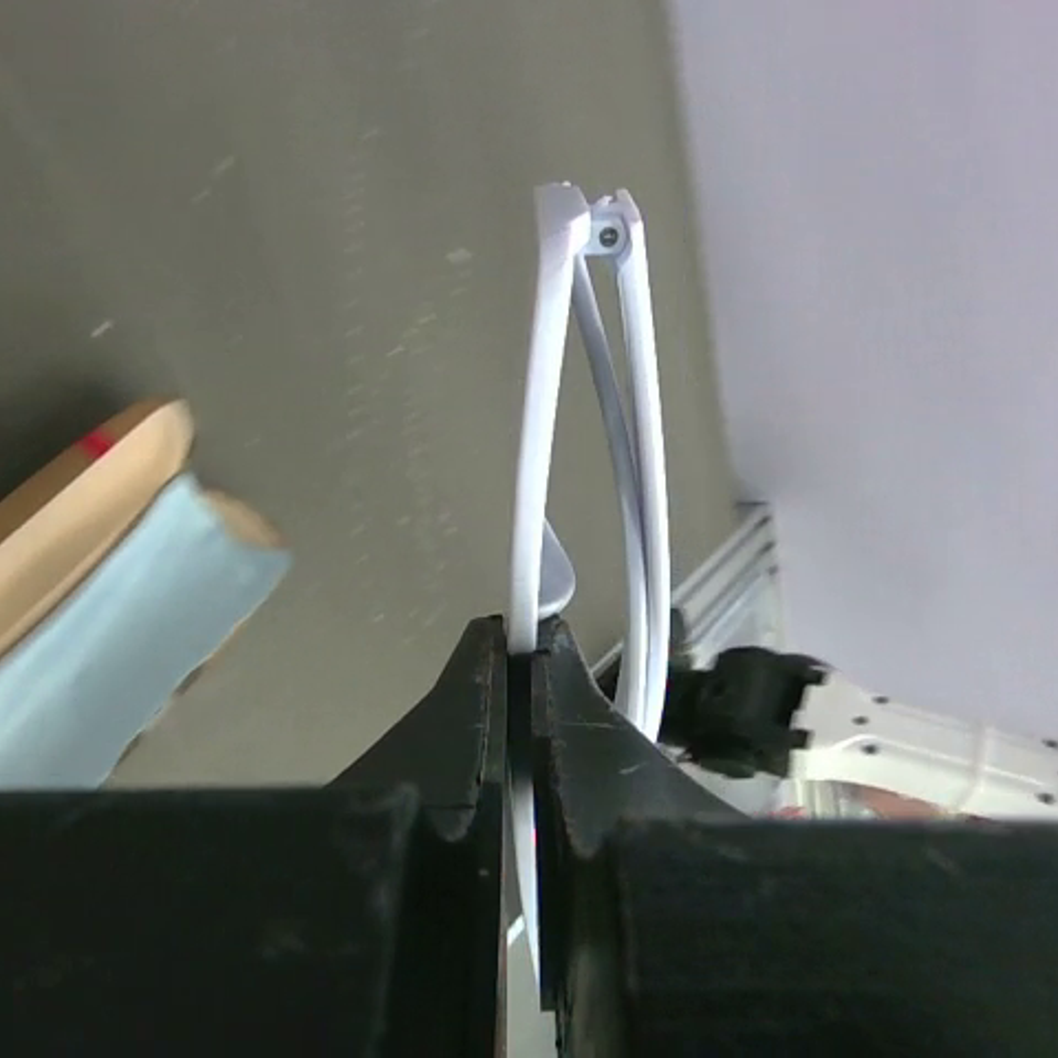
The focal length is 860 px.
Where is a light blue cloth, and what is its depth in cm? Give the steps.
Location: (54, 715)
Edges: (59, 606), (160, 708)
Size in pixels = sqrt((160 - 59)^2 + (708 - 606)^2) = 144 px
Physical size ≈ 5.7 cm
Distance = focal length * physical size / size in pixels = 860 * 5.7 / 144 = 34.0 cm
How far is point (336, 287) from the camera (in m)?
0.447
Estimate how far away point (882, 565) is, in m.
0.863
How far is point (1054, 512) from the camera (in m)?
0.739
